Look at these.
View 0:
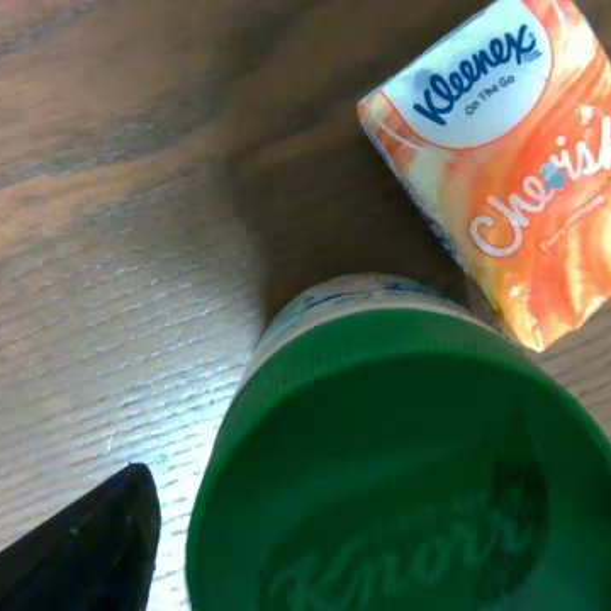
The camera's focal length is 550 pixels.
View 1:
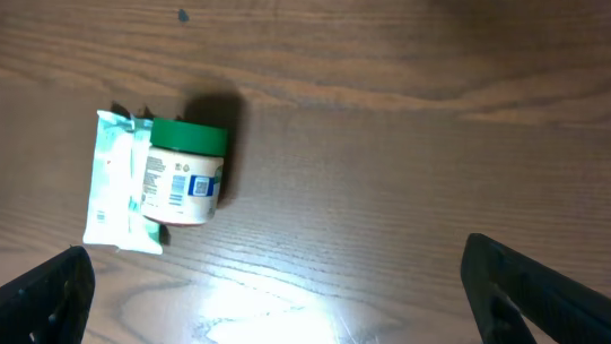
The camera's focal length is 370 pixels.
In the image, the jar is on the left.
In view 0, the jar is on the right.
